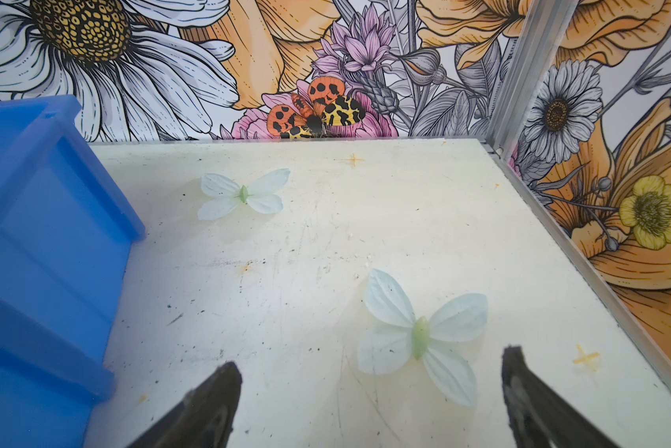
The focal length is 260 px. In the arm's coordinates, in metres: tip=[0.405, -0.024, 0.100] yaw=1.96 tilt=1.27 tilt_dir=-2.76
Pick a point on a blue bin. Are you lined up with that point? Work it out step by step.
Blue bin: at (72, 226)
Going straight down, the gripper lands at: (364, 433)
Gap right in the image ≈ -0.199 m
Gap up in the image ≈ 0.097 m
Image right, in the arm's axes = (cos(yaw), sin(yaw)) = (cos(1.96), sin(1.96)) = (-0.379, 0.925)
Image up, in the arm's axes = (-sin(yaw), cos(yaw)) = (-0.925, -0.379)
Move = gap right * image right + gap up * image up = -0.199 * (-0.379, 0.925) + 0.097 * (-0.925, -0.379) = (-0.014, -0.221) m
Target = tip + move = (0.405, -0.024) + (-0.014, -0.221) = (0.391, -0.245) m
Distance to move = sqrt((-0.014)^2 + (-0.221)^2) = 0.221 m
Lined up (within 0.02 m)? 0.221 >= 0.02, so no
